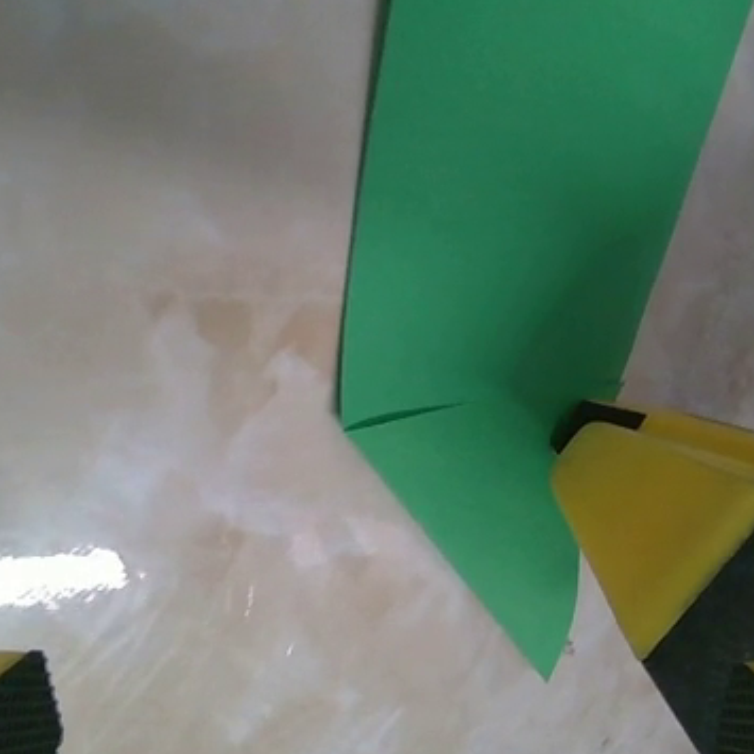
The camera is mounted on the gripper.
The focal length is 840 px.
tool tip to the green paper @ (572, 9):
12.5 centimeters
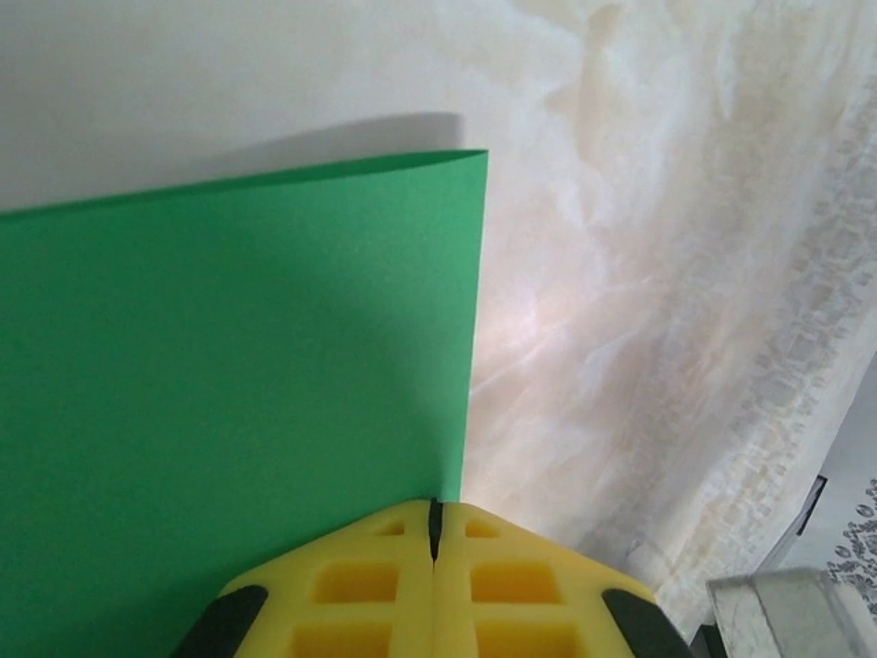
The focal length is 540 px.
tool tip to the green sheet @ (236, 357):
5.3 centimeters
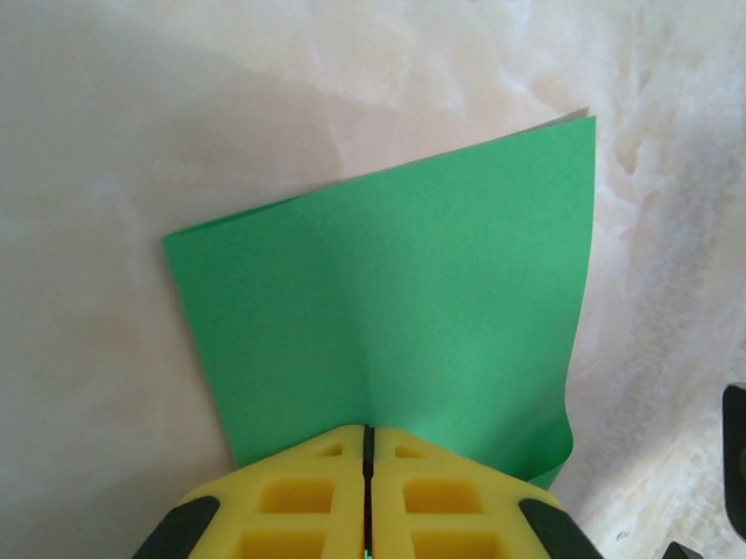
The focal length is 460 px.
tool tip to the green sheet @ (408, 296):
3.3 centimeters
